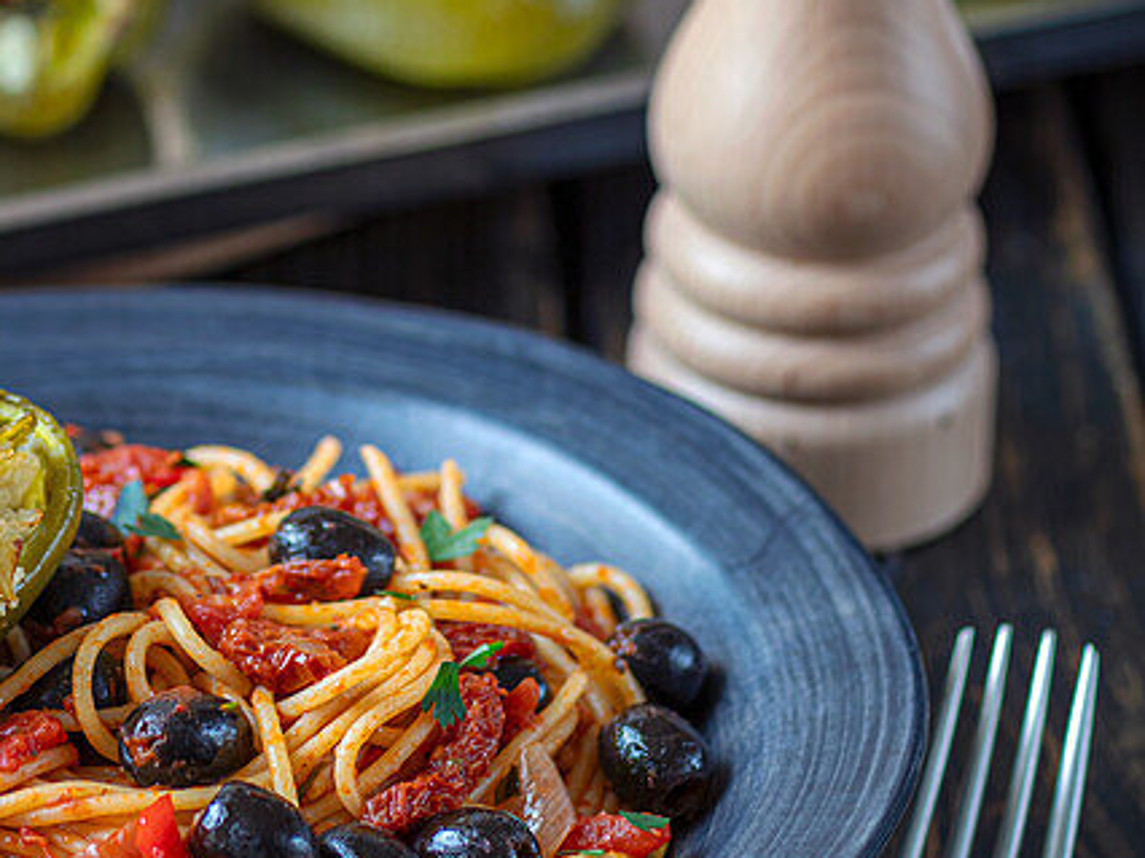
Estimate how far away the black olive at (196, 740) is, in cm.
91.7
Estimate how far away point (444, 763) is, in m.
0.928
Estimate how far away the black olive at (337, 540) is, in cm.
95.3
